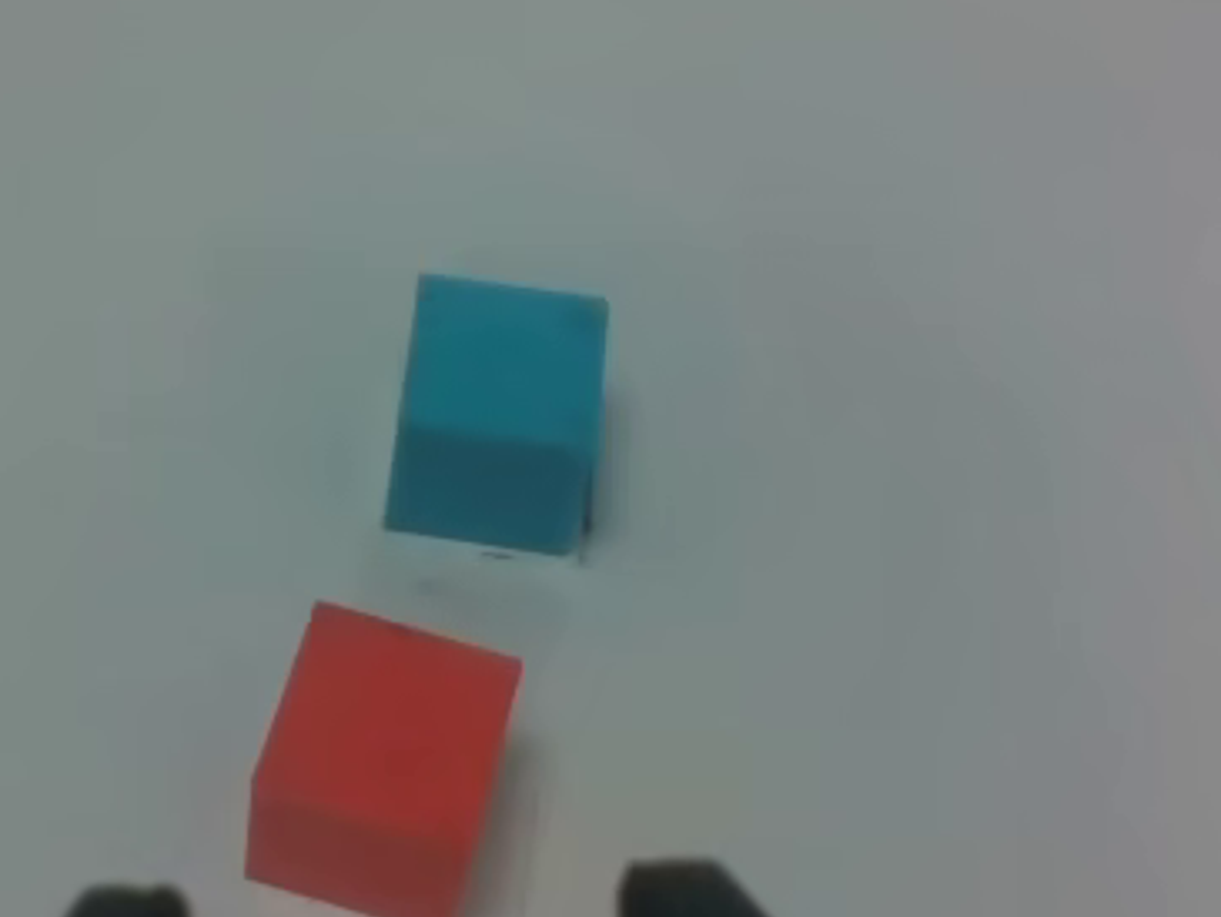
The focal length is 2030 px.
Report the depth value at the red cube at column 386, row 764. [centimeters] 36.4
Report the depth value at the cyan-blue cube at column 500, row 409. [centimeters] 41.1
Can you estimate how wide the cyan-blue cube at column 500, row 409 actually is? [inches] 1.6
